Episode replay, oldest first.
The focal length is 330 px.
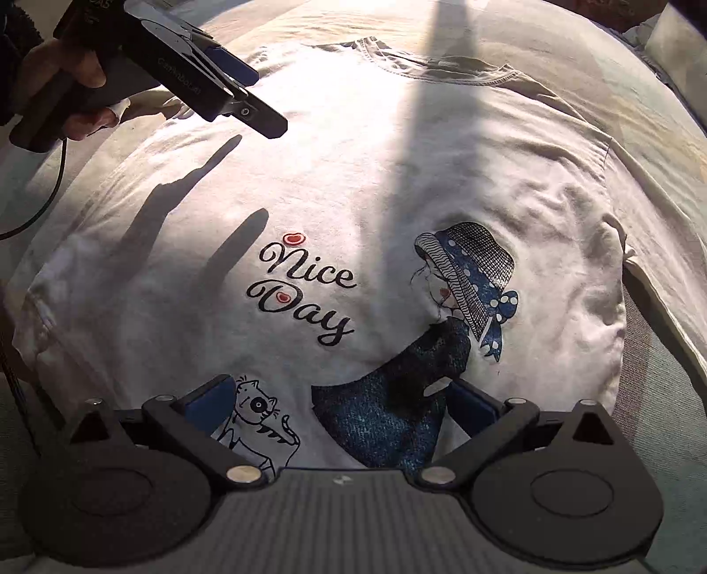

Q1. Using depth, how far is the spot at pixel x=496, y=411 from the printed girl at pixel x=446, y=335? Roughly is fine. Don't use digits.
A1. seventy-eight millimetres

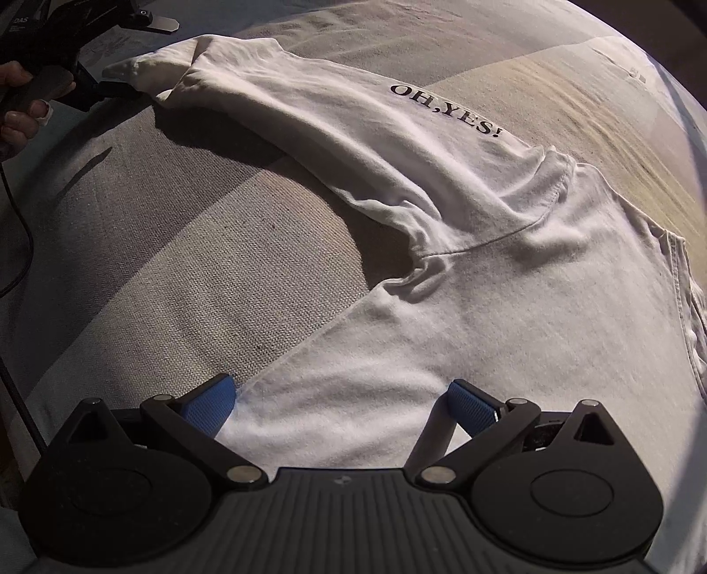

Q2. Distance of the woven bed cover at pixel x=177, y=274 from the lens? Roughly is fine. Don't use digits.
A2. one hundred sixty-six millimetres

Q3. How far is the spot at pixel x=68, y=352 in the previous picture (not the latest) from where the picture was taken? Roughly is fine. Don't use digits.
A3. one hundred eighty-four millimetres

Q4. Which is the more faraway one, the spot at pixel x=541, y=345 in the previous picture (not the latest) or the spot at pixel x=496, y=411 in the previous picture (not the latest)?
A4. the spot at pixel x=541, y=345 in the previous picture (not the latest)

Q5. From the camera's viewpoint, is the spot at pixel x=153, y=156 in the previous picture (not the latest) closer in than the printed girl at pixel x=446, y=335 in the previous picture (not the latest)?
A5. no

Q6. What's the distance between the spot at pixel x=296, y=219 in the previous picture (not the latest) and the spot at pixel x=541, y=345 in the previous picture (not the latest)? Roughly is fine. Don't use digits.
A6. one hundred sixty-eight millimetres

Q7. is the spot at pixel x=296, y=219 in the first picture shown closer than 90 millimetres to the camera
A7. no

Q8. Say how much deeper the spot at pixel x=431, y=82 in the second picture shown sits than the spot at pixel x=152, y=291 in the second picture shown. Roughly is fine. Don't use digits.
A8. fifty-six millimetres

